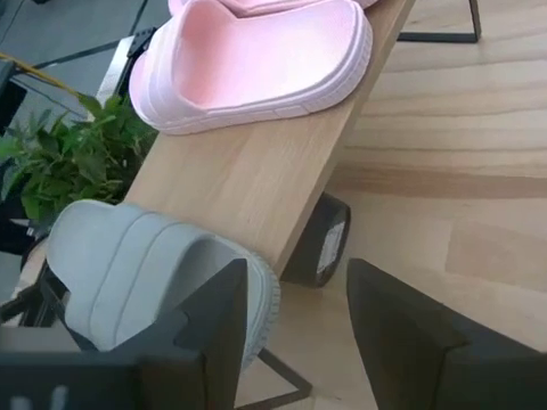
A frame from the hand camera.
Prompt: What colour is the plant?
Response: The plant is green.

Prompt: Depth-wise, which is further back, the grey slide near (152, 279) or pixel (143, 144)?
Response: Pixel (143, 144).

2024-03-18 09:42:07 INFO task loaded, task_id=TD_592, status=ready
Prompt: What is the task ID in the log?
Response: The task ID is TD_592.

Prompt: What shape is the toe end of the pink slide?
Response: It is rounded.

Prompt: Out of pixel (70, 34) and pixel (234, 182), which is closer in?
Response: Pixel (234, 182).

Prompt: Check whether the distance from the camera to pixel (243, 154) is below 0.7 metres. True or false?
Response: True.

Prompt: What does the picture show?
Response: A dark gripper is near a wooden shelf holding pink slides and a pale grey slide, with a leafy green plant to the left.

